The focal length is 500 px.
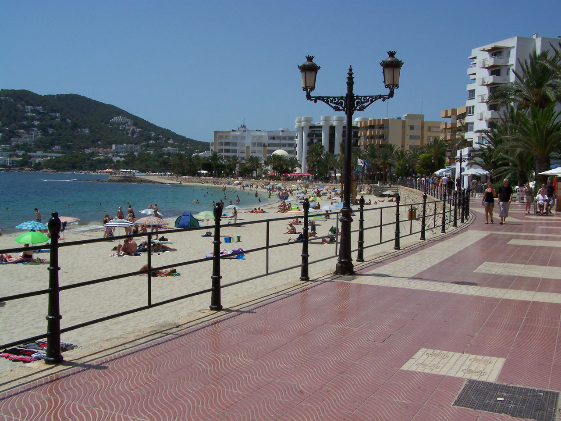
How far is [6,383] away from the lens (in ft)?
13.6

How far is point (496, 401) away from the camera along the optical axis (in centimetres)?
393

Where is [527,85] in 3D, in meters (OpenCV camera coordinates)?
(17.91, -9.03, 36.31)

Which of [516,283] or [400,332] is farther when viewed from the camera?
[516,283]

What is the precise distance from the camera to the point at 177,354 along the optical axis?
4.92 meters

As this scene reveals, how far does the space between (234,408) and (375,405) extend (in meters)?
1.08

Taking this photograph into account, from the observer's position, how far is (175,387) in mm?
4133

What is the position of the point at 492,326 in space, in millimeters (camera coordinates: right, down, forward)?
(2520, 1381, 5953)

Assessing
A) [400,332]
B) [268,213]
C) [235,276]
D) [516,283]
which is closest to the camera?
[400,332]

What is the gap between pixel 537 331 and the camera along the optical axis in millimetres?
5781

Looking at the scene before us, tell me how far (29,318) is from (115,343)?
6980 mm

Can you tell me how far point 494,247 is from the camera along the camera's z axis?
42.4ft

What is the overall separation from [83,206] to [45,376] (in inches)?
2517

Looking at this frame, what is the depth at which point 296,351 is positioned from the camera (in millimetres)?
5043

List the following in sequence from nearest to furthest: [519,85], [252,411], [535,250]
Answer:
[252,411] < [535,250] < [519,85]

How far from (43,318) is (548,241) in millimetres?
13333

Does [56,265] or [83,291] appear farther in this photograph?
[83,291]

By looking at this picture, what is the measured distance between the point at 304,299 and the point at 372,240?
16.7m

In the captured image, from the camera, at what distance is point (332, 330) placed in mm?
5742

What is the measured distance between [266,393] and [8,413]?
6.22ft

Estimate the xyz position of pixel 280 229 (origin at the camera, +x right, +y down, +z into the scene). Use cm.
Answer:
(-1, 116, 3053)

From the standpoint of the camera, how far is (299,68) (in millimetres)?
9227

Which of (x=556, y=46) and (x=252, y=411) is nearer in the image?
(x=252, y=411)
